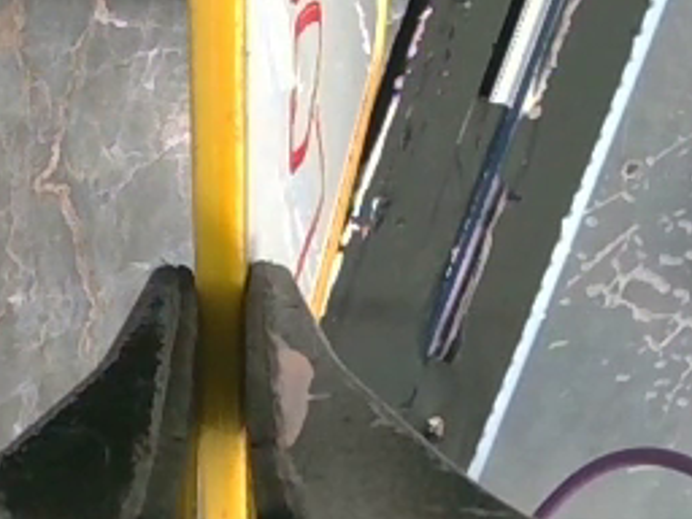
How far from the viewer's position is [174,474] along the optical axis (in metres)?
0.084

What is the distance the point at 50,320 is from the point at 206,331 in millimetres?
216

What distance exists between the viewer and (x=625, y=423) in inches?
22.63

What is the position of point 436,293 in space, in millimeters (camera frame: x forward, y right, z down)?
(438, 32, 12)

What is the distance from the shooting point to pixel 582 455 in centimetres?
56.2

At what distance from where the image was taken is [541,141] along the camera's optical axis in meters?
0.440

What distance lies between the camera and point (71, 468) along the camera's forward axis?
0.085 metres

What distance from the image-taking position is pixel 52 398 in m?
0.340

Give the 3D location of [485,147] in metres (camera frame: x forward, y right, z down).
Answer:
(0.423, 0.049, -0.041)

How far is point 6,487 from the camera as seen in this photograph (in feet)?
0.250

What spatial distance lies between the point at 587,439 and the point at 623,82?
18.0 cm

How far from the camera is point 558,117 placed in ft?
1.445

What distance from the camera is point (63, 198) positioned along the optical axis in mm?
313

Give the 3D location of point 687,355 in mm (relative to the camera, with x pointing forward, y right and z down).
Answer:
(588, 163, 45)
